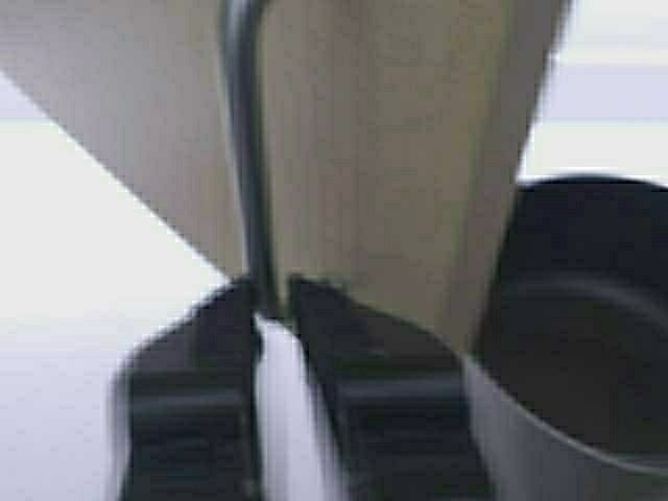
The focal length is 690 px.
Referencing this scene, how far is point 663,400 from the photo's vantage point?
553mm

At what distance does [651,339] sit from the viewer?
582 mm

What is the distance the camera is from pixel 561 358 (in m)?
0.574

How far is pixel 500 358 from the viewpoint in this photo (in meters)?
0.576

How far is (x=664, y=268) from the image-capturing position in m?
0.558

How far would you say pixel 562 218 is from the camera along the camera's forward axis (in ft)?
1.941

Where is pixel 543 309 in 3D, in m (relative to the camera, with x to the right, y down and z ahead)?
(0.186, 0.033, 0.613)

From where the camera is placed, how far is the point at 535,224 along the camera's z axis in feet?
1.952

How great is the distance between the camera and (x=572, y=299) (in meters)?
0.613

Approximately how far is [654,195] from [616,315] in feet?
0.366

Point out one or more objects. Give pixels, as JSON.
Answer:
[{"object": "slim metal bar handle", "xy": [245, 145]}, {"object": "tan wood-grain door", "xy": [385, 157]}]

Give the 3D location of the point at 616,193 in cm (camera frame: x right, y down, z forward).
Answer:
(22.7, -6.3, 55.3)
